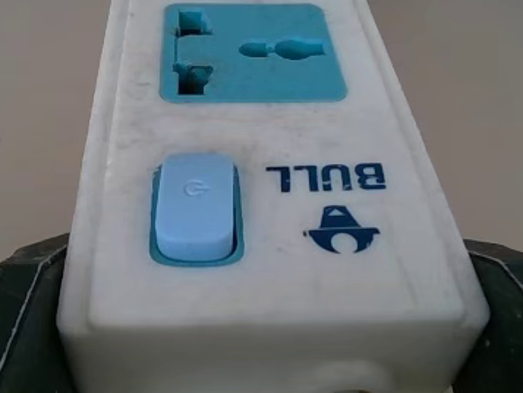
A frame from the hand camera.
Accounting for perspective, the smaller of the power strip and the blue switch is the blue switch.
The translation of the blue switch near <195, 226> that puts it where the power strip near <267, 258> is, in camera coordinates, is 0.4 inches right, 0.2 inches down and 0.0 inches forward.
